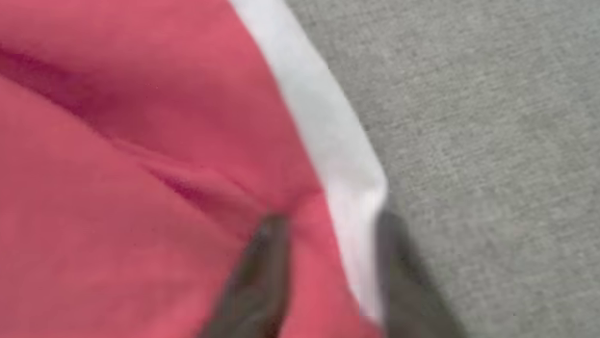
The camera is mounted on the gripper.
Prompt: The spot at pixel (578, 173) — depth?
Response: It's about 103 mm away.

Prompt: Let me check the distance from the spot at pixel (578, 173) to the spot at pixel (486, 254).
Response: Just about 30 mm.

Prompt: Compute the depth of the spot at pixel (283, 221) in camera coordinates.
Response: About 97 mm.

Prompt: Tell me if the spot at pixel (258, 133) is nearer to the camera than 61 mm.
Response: No.

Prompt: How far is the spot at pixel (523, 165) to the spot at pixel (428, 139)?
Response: I'd say 22 mm.

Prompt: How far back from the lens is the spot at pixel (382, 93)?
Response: Maybe 116 mm.

